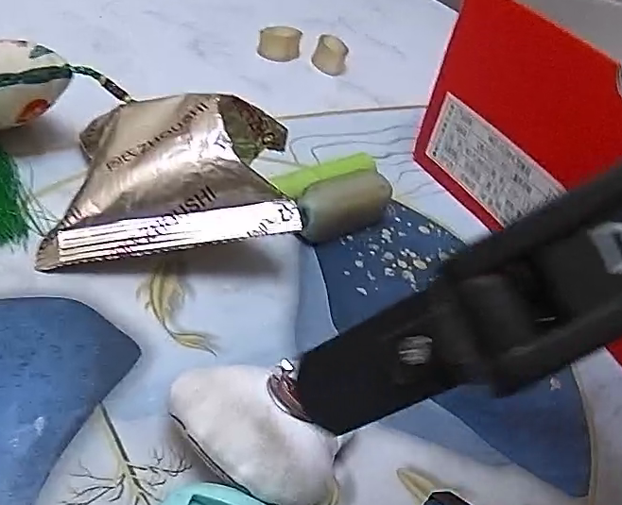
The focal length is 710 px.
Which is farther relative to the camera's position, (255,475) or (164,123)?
(164,123)

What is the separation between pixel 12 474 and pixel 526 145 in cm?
26.1

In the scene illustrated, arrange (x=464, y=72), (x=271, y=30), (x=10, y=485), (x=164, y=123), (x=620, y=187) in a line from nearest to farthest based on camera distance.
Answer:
(x=620, y=187) → (x=10, y=485) → (x=164, y=123) → (x=464, y=72) → (x=271, y=30)

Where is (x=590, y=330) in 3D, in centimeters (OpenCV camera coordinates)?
(3.7, 0.9, 8.9)

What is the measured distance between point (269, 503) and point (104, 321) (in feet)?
0.310

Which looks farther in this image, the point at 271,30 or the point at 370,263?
the point at 271,30

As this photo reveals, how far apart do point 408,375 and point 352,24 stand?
0.478 meters

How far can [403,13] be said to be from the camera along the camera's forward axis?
62.1cm

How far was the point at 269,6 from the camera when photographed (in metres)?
0.546

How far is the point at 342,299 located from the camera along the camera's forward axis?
0.917 ft

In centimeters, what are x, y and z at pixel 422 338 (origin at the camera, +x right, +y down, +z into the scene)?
(2.0, 1.5, 12.5)

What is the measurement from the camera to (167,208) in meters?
0.256

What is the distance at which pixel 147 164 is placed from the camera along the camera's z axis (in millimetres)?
258

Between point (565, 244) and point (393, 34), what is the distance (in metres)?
0.505

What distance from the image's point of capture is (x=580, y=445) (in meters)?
0.250

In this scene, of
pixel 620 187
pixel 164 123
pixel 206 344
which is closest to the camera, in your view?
pixel 620 187

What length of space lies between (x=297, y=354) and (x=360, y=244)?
0.264 ft

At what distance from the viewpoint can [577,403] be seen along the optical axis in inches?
10.55

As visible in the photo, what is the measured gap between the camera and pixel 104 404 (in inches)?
8.23

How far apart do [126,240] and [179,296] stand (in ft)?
0.093

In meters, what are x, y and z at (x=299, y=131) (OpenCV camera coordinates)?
(-0.005, -0.065, 0.381)

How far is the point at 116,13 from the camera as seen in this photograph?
465 mm

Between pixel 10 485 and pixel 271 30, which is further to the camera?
pixel 271 30
